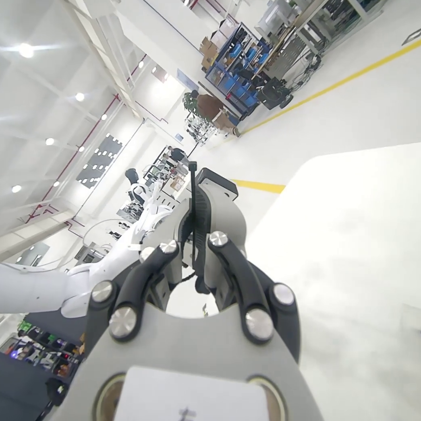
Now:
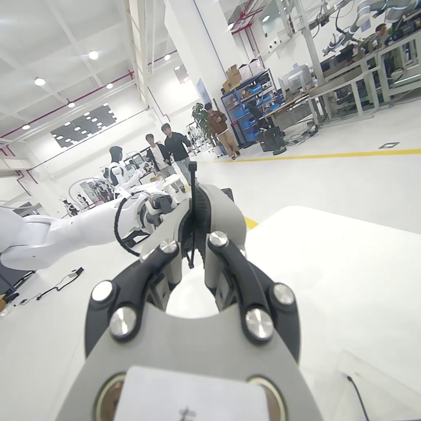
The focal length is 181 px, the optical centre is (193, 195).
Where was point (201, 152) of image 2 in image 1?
[209, 139]
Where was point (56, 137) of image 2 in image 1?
[82, 182]
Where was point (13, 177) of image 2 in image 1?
[64, 228]
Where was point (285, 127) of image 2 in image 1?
[282, 74]
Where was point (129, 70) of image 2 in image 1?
[114, 94]
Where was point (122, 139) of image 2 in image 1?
[134, 159]
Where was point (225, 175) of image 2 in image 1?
[239, 151]
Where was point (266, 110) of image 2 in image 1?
[255, 66]
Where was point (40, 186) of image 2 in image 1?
[87, 227]
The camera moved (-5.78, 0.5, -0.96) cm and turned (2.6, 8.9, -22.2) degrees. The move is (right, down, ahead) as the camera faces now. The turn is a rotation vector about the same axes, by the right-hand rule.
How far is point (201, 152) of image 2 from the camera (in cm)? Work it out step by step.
Match in image 1: (209, 139)
Lens distortion: small
Corrected for the turn = (209, 139) rotated by (-2.6, -8.9, 22.2) degrees = (199, 153)
Disparity in x = 199 - 201 = -2 px, too small to triangulate
Depth ~ 657.0 cm
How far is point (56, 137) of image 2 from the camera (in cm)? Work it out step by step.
Match in image 1: (82, 182)
Lens distortion: small
Corrected for the turn = (82, 182) rotated by (-2.6, -8.9, 22.2) degrees = (54, 138)
Disparity in x = 54 - 56 = -2 px, too small to triangulate
Depth ~ 639.3 cm
